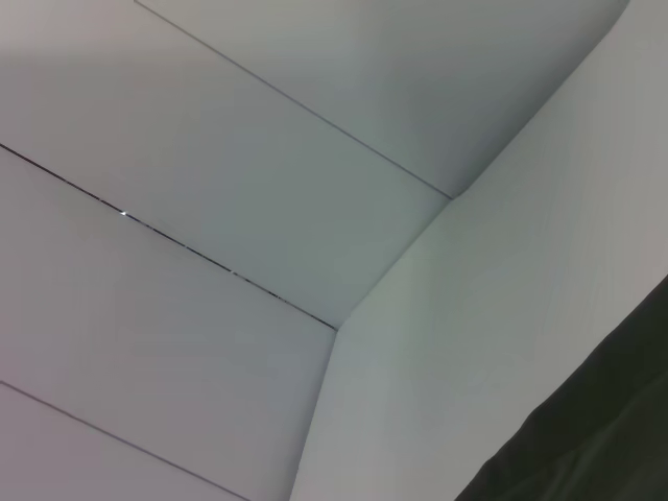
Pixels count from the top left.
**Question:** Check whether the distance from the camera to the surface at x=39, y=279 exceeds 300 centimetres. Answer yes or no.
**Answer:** no

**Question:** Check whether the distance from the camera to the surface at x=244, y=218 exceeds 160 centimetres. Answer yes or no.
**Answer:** no

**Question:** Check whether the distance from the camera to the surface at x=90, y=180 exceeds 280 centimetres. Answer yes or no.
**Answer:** no

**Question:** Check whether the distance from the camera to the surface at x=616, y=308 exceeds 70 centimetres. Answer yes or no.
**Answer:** no

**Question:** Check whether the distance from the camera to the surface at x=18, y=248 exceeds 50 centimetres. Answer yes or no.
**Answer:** yes

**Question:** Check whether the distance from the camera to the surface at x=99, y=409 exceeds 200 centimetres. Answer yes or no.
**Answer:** no

